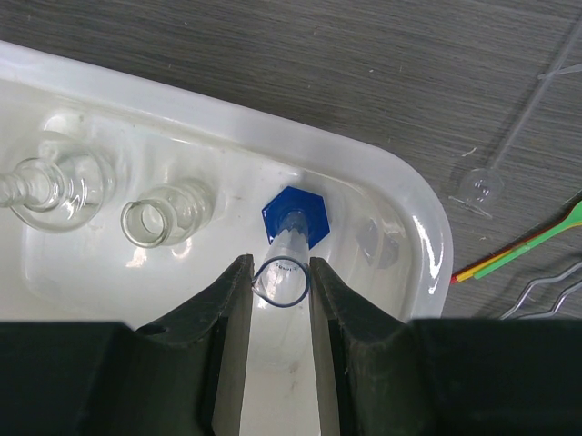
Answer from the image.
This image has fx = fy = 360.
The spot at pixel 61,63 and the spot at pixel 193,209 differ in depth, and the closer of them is the spot at pixel 61,63.
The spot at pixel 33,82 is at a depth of 13 cm.
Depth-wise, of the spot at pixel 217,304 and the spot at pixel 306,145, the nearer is the spot at pixel 217,304.
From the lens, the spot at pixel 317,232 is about 29 cm away.
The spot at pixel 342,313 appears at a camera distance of 8 cm.
